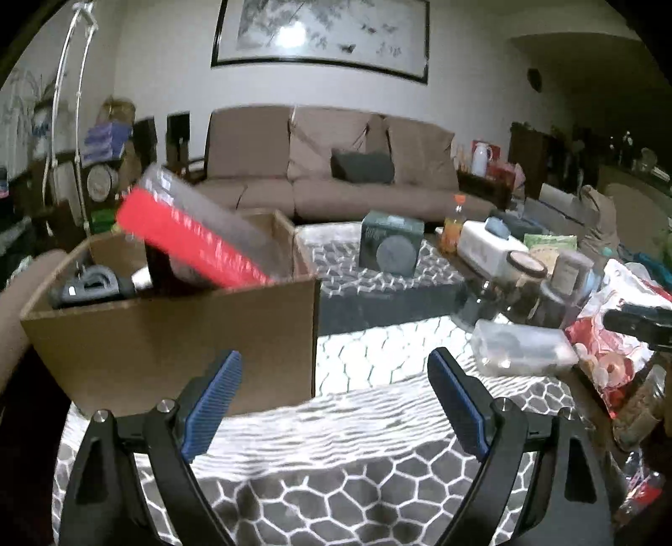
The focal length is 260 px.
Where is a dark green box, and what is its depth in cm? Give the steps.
Pixel: (390, 243)
Endpoints: (361, 237), (419, 249)
Size in pixels = √((419 − 361)² + (249 − 237)²) = 59 px
Real size ≈ 11.4 cm
Distance from the camera = focal length × real size ÷ size in pixels = 260 × 11.4 ÷ 59 = 50.2 cm
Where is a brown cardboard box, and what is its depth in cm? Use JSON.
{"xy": [120, 357], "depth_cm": 14.4}
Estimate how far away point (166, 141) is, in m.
1.39
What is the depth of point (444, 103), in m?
1.69
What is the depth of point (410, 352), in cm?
32.7
